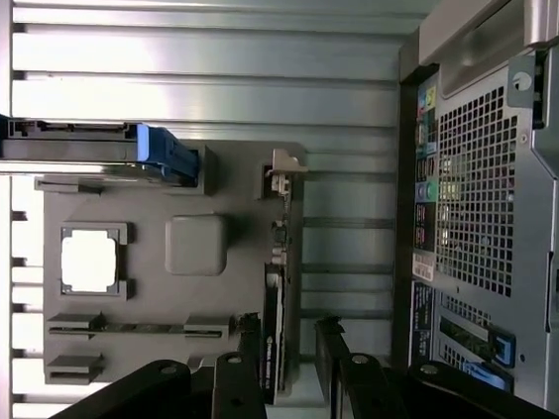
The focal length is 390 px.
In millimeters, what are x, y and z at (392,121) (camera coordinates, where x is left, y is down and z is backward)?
(-96, -75, -336)

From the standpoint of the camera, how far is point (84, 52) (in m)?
0.329

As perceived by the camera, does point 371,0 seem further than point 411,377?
Yes

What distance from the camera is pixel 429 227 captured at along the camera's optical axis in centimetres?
29.6

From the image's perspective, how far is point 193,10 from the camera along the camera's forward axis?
1.085 ft

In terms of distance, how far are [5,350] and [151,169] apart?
26.3 centimetres

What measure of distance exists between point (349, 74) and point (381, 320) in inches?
8.37

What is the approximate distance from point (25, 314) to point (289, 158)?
0.282 meters

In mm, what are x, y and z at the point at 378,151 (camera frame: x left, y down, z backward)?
(-84, -50, -336)

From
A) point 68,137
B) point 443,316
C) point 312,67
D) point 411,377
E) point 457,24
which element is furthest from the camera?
point 312,67

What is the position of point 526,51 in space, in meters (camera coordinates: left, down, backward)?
(-0.118, -0.076, -0.190)

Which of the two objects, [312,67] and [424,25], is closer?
[424,25]

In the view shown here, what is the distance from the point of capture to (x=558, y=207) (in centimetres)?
17.1

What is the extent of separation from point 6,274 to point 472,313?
366mm

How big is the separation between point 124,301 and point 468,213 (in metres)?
0.264

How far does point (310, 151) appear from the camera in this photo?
335 millimetres

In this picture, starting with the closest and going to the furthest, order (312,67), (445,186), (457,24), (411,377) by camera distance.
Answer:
(411,377) < (457,24) < (445,186) < (312,67)

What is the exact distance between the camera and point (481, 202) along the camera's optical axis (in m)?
0.227

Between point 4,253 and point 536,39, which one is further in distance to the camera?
point 4,253

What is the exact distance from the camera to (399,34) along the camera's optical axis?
1.099 ft

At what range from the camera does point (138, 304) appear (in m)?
0.324

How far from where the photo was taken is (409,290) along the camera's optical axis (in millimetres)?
324

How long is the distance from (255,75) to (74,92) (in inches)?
6.12
